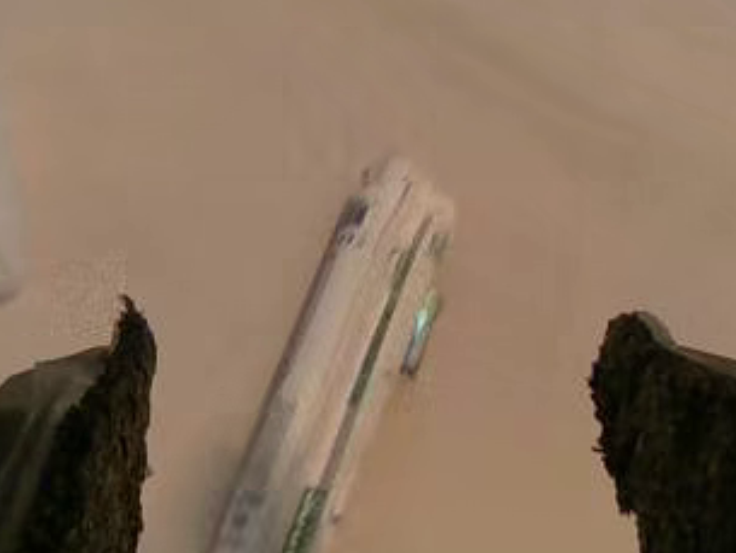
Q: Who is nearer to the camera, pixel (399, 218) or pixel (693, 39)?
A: pixel (399, 218)
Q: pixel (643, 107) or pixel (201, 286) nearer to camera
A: pixel (201, 286)
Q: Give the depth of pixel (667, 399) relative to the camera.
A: 95 mm
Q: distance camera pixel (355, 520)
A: 232 mm
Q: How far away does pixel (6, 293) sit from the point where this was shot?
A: 243 mm
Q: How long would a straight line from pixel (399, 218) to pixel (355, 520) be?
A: 84 mm
